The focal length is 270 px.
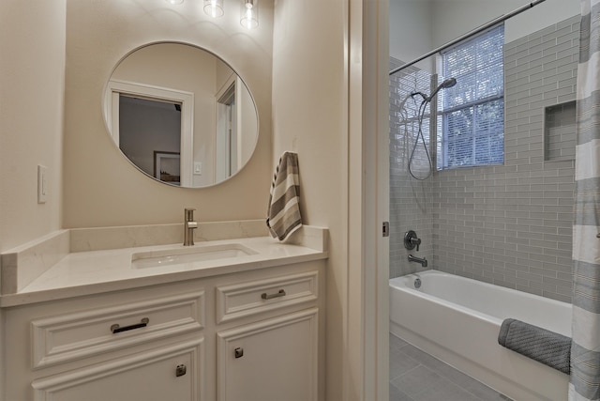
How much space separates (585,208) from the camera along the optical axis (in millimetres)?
1009

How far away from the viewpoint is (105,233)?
1.29 m

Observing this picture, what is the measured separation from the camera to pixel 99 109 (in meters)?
1.31

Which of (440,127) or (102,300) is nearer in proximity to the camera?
(102,300)

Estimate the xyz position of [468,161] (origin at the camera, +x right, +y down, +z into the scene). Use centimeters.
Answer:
(147, -35, 237)

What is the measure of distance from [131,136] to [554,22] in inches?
113

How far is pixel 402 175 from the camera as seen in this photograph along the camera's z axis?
7.88ft

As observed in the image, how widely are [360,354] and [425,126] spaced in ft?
6.98

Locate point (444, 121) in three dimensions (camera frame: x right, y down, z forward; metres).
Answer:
(1.35, -0.73, 2.51)

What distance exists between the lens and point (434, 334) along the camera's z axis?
1781mm

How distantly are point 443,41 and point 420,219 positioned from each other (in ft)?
5.50

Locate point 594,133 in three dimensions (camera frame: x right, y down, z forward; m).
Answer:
(1.06, -0.24, 0.97)

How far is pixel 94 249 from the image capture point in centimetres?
127

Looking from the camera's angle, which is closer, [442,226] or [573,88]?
[573,88]

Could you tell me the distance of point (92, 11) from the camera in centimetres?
130

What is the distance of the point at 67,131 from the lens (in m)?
1.24

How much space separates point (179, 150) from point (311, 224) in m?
0.85

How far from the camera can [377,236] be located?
107cm

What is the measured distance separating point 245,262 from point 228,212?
2.22ft

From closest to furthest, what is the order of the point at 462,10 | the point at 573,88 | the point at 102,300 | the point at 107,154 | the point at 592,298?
the point at 102,300 < the point at 592,298 < the point at 107,154 < the point at 573,88 < the point at 462,10

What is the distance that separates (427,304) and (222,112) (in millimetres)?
1831

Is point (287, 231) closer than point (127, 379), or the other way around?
point (127, 379)

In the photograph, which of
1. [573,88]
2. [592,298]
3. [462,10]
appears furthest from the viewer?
[462,10]
